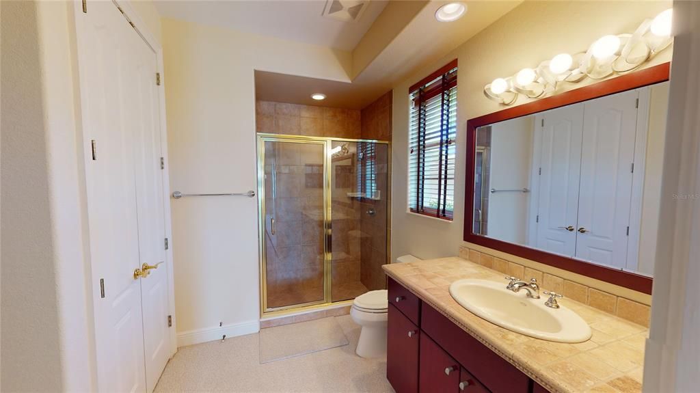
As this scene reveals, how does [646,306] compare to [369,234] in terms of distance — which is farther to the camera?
[369,234]

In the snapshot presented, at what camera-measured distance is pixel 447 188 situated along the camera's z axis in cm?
208

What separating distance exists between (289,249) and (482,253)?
208cm

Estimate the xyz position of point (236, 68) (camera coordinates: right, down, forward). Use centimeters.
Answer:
(-95, -106, 223)

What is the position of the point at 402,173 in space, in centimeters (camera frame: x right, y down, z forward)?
(52, -23, 269)

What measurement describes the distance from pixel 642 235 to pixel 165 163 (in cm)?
268

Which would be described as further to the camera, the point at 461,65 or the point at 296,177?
the point at 296,177

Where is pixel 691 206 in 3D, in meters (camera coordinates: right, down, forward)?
(0.32, 0.01, 0.25)

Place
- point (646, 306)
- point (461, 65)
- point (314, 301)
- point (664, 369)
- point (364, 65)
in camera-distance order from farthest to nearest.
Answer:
1. point (314, 301)
2. point (364, 65)
3. point (461, 65)
4. point (646, 306)
5. point (664, 369)

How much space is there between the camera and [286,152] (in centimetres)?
275

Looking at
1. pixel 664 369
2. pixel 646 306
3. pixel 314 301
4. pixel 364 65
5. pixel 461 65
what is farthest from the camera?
pixel 314 301

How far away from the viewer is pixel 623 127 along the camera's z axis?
1.10 metres

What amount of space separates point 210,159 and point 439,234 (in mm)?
1950

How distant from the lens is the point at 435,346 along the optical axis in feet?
4.24

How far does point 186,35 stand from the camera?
208cm

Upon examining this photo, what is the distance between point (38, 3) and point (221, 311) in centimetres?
217

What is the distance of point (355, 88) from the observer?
9.04 feet

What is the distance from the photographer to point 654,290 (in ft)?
0.91

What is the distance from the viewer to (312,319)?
2666 millimetres

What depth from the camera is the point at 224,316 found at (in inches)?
91.7

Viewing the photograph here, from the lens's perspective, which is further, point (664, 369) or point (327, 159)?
point (327, 159)

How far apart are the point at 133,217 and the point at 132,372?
2.82ft

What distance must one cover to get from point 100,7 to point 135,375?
1.90m
